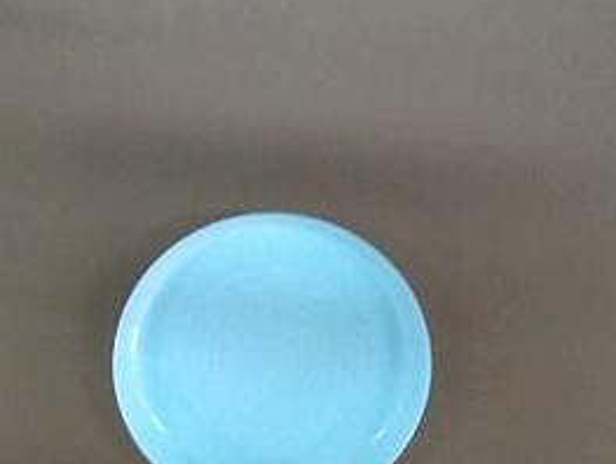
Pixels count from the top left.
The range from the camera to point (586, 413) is 21.9 in.
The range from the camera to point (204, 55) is 19.8 in.
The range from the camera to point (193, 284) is 20.8 in.
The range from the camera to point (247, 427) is 21.7 in.
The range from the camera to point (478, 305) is 21.3 in.
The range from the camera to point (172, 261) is 20.5 in.
